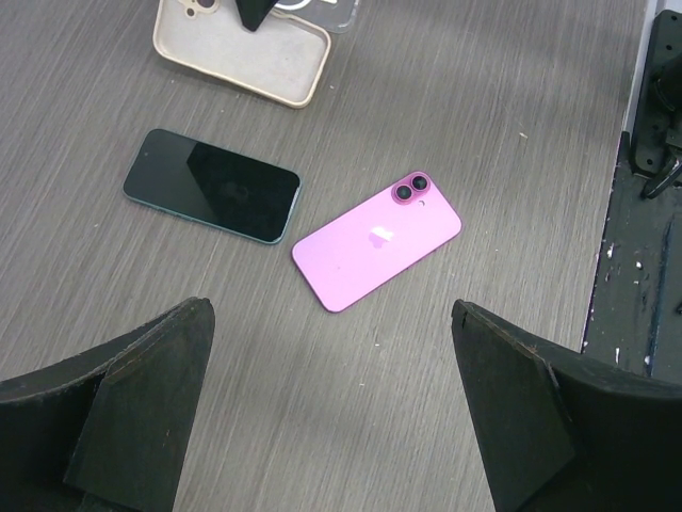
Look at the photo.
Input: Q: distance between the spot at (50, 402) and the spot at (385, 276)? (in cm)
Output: 30.8 centimeters
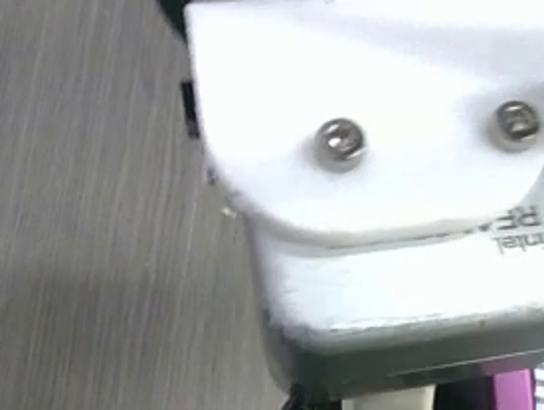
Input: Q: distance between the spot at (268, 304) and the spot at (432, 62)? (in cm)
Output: 3.2 centimeters
